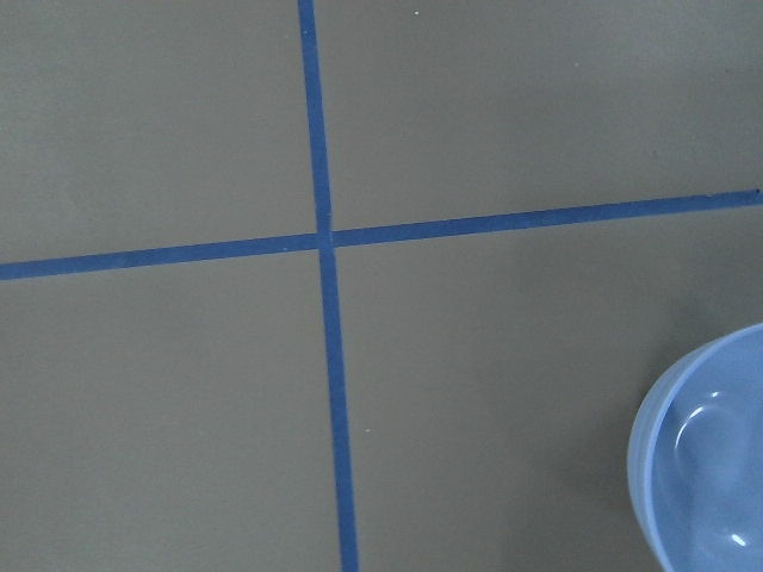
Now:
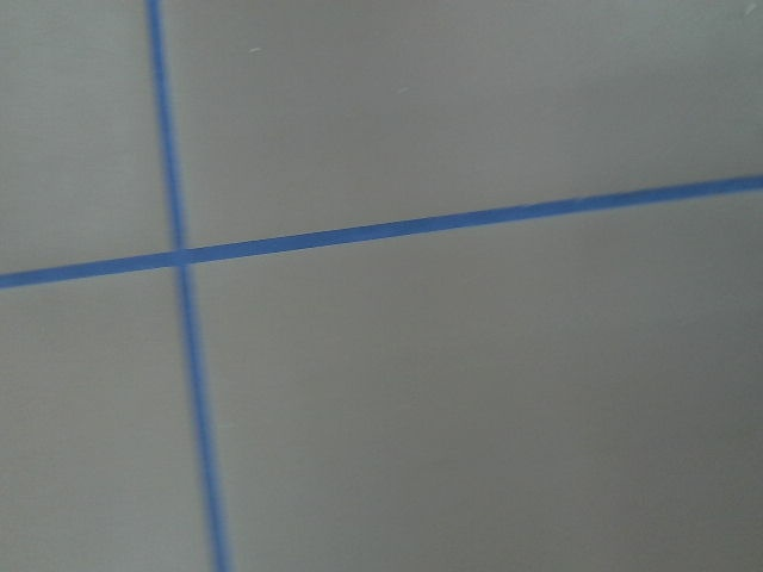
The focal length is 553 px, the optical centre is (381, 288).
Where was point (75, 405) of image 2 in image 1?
[205, 404]
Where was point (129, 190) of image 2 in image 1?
[268, 161]
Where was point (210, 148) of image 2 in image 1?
[362, 118]
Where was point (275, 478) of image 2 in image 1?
[438, 486]
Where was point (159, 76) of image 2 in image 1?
[303, 36]
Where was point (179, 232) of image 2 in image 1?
[327, 211]
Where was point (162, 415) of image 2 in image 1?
[308, 415]
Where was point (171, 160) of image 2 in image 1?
[317, 129]
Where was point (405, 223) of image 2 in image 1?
[580, 208]
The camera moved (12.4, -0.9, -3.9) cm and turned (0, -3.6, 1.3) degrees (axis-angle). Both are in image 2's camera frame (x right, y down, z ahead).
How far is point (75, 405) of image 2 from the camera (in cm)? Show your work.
Match in image 1: (205, 404)
Lens distortion: small
With the camera's turn undone = (205, 404) rotated by (0, 3.6, -1.3) degrees = (245, 405)
Parallax in x = 245 - 75 = 170 px
Pixels from centre = 245 - 381 = -136 px
Depth = (focal length * move right - pixels from centre * move ahead) / parallax = (553 * 12.4 - (-136) * (-3.9)) / 170 = (6857.2 - 530.4) / 170 = 6326.8 / 170 = 37.2 cm
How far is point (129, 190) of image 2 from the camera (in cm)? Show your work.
Match in image 1: (268, 161)
Lens distortion: small
With the camera's turn undone = (268, 161) rotated by (0, 3.6, -1.3) degrees = (301, 165)
Parallax in x = 301 - 129 = 172 px
Pixels from centre = 301 - 381 = -80 px
Depth = (focal length * move right - pixels from centre * move ahead) / parallax = (553 * 12.4 - (-80) * (-3.9)) / 172 = (6857.2 - 312) / 172 = 6545.2 / 172 = 38.1 cm
